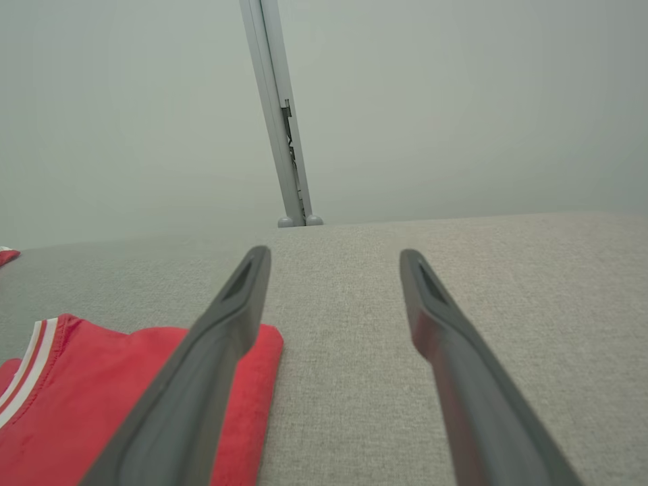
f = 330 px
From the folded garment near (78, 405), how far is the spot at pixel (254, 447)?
11.9 centimeters
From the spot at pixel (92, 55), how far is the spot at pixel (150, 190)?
30.4 centimeters
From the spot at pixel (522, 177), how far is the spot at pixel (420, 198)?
20.9 centimeters
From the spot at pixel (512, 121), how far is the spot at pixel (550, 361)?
54.6 centimeters
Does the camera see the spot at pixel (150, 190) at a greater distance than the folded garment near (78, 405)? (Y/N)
Y
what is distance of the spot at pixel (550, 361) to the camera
21.4 centimeters
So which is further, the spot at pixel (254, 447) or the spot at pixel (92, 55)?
The spot at pixel (92, 55)
